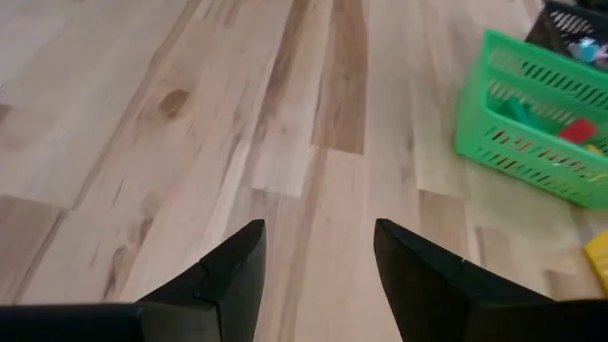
From the fingertips, the distance to the black basket at 566,22 comes to 42.6 cm.
The left-right offset of the green basket at 520,71 with respect to the end effector is 19.3 cm right.
The axial distance from the jaws to the green basket at 520,71 is 21.1 cm.
In the eye-in-hand camera, the up/down gap between the gripper's aim and the green basket at 520,71 is 4.3 cm up.
